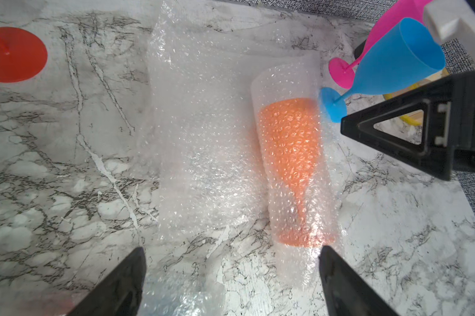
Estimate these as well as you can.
[request] Would moving the gripper 0.086 m in its pointing direction leave it still before the bubble wrap sheet at (197, 139)?
A) Yes B) No
[reply] A
[request] If you want to line up with the bubble wrap sheet at (197, 139), is it a left or a right move?
A) right B) left
[reply] B
